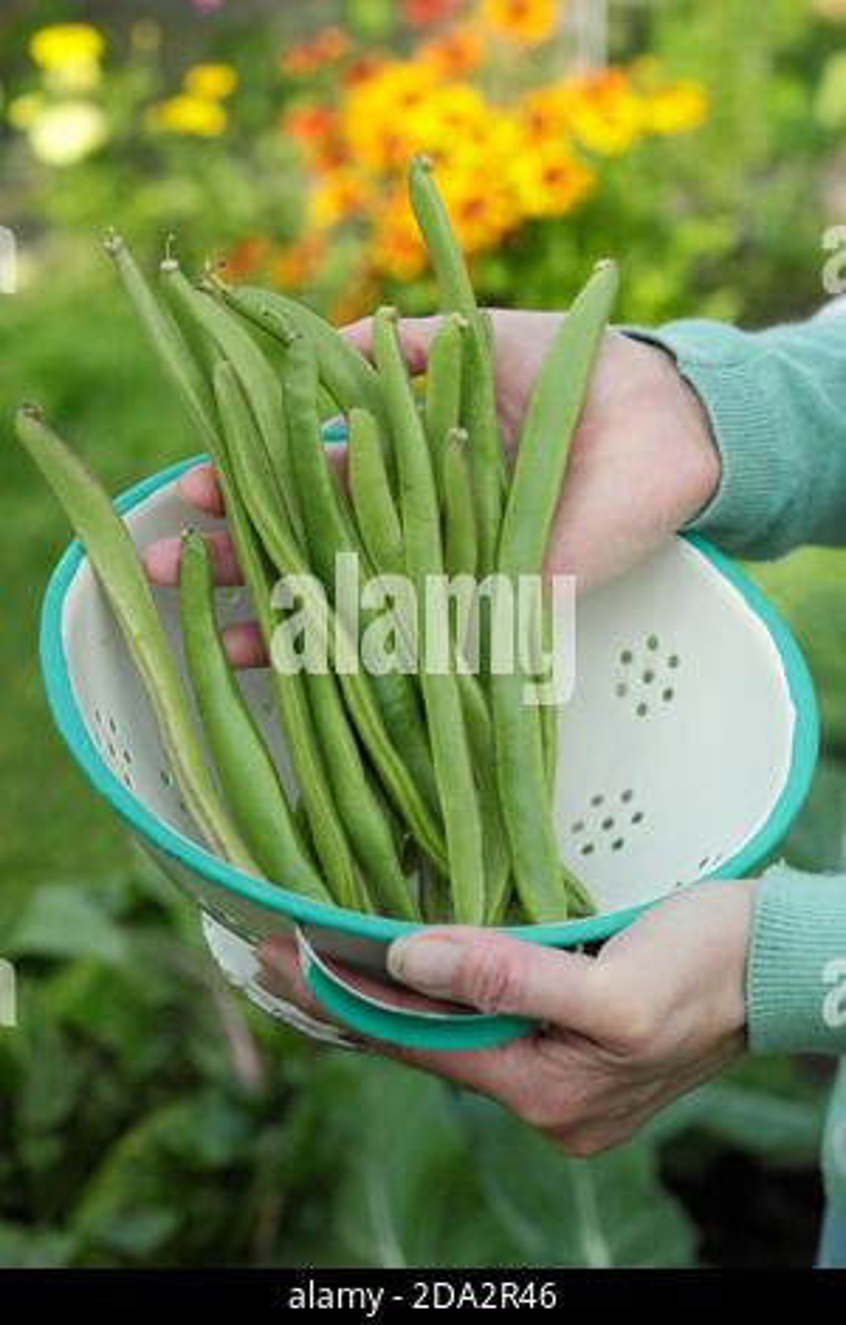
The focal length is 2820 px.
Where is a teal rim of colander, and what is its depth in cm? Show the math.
Location: (379, 923)
Opposite edges: (63, 737), (807, 787)
Size in pixels = sqrt((807 - 63)**2 + (787 - 737)**2) = 746 px
Actual size ~ 21.1 cm
Distance from the camera = focal length * actual size / size in pixels = 2820 * 21.1 / 746 = 79.8 cm
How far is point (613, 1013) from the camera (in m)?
0.80
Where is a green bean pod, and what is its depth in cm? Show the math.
Location: (246, 562)
Opposite edges: (117, 241), (359, 900)
Size in pixels = sqrt((359 - 117)**2 + (900 - 241)**2) = 702 px
Actual size ~ 21.5 cm
Distance from the camera = focal length * actual size / size in pixels = 2820 * 21.5 / 702 = 86.4 cm
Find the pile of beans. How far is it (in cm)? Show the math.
Location: (407, 514)
Opposite edges: (413, 164), (413, 920)
Size in pixels = 920 - 164 = 756 px
Actual size ~ 23.3 cm
Distance from the camera = focal length * actual size / size in pixels = 2820 * 23.3 / 756 = 86.9 cm
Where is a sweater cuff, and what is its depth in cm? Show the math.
Location: (740, 435)
Opposite edges: (703, 322), (774, 553)
Size in pixels = sqrt((774 - 703)**2 + (553 - 322)**2) = 242 px
Actual size ~ 7.8 cm
Distance from the camera = focal length * actual size / size in pixels = 2820 * 7.8 / 242 = 90.9 cm
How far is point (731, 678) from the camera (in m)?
0.91
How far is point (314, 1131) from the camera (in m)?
1.14
